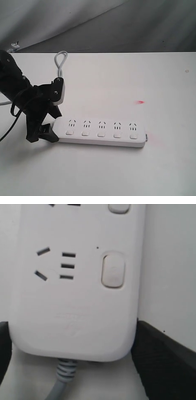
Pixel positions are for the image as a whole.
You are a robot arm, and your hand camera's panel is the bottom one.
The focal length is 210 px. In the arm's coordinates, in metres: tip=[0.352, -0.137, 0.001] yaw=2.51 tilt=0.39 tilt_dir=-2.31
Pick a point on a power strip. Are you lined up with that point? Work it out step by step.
Power strip: at (76, 302)
Spot straight below the gripper: (73, 344)
Offset right in the picture ~ 0.001 m
Offset up in the picture ~ 0.024 m
Picture right, in the arm's axes = (cos(yaw), sin(yaw)) = (cos(2.51), sin(2.51)) = (-0.807, 0.590)
Picture up, in the arm's axes = (-sin(yaw), cos(yaw)) = (-0.590, -0.807)
Move = offset right * picture right + offset up * picture up = 0.001 * (-0.807, 0.590) + 0.024 * (-0.590, -0.807) = (-0.015, -0.019) m
Target = tip + move = (0.352, -0.137) + (-0.015, -0.019) = (0.337, -0.156) m
Distance to move = sqrt((-0.015)**2 + (-0.019)**2) = 0.024 m
Lined up (within 0.02 m)? 0.024 >= 0.02, so no
